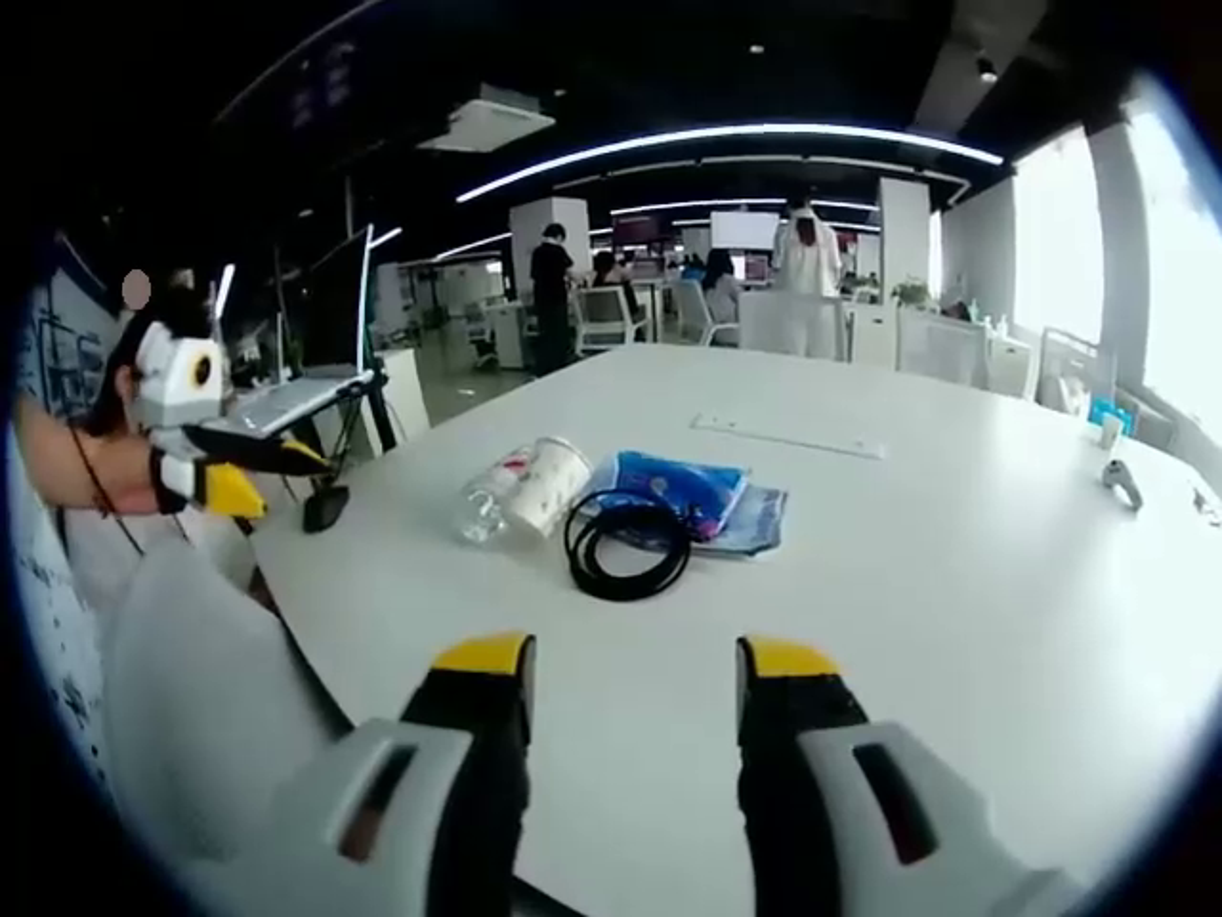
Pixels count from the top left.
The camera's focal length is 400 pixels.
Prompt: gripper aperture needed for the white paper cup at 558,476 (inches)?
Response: 2.0

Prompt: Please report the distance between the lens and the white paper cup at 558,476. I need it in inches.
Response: 14.3

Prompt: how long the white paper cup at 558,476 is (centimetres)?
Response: 8.7

